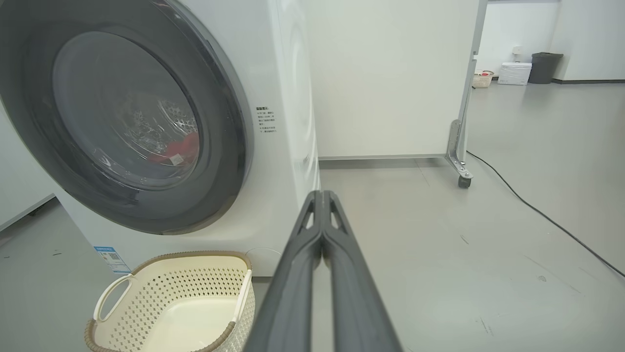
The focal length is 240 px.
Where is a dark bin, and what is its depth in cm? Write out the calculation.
Pixel: (543, 68)
Opposite edges: (531, 66), (555, 70)
Size in pixels = √((555 - 531)² + (70 - 66)²) = 24 px
Physical size ≈ 22.1 cm
Depth = focal length · physical size / size in pixels = 240 · 22.1 / 24 = 221.0 cm
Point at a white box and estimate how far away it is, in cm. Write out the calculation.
Pixel: (511, 73)
Opposite edges: (498, 72), (529, 74)
Size in pixels = √((529 - 498)² + (74 - 72)²) = 31 px
Physical size ≈ 28.3 cm
Depth = focal length · physical size / size in pixels = 240 · 28.3 / 31 = 219.1 cm
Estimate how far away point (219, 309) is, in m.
0.557
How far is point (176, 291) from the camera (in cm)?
57.0
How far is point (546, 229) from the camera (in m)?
0.698
